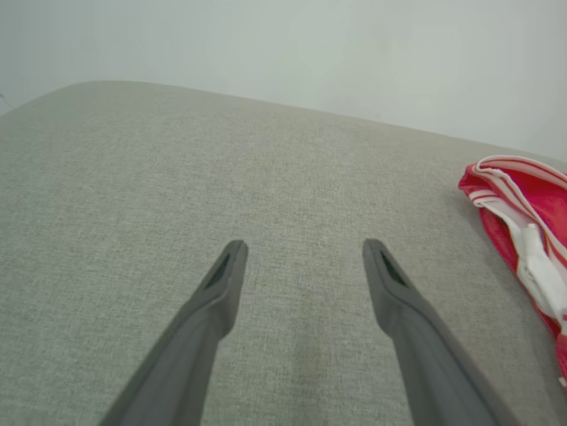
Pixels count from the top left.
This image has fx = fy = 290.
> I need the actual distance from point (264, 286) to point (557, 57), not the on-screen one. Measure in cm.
80.0 centimeters.
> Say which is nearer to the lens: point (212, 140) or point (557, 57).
Point (212, 140).
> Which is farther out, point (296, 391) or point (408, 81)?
Point (408, 81).
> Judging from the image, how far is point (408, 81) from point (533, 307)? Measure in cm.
56.9 centimeters.
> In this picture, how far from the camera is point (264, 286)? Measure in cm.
17.0 centimeters.
